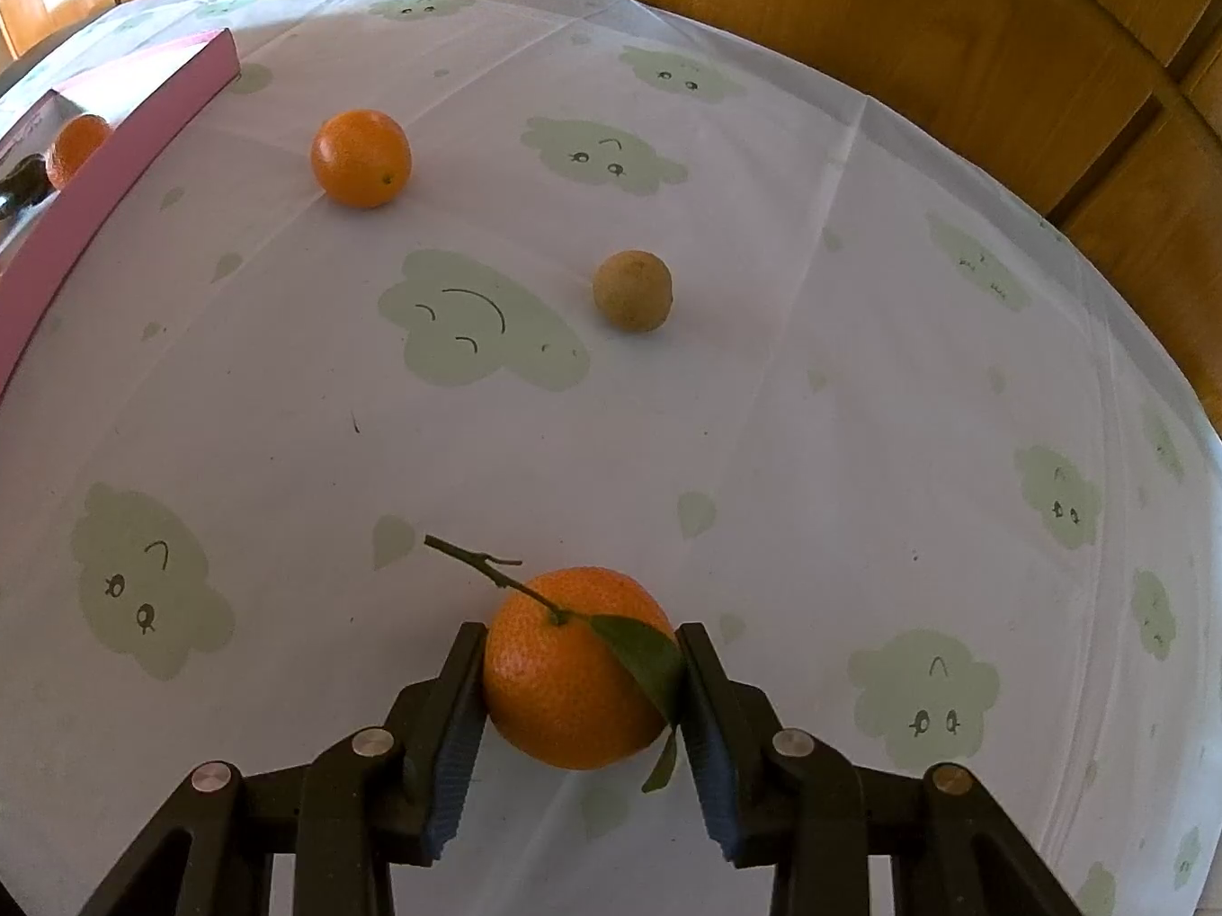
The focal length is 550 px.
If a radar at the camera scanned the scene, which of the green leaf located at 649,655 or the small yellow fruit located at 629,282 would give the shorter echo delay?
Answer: the green leaf
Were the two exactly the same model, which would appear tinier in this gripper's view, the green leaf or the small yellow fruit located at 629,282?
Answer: the small yellow fruit
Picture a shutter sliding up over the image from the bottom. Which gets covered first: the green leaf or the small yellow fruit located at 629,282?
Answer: the green leaf
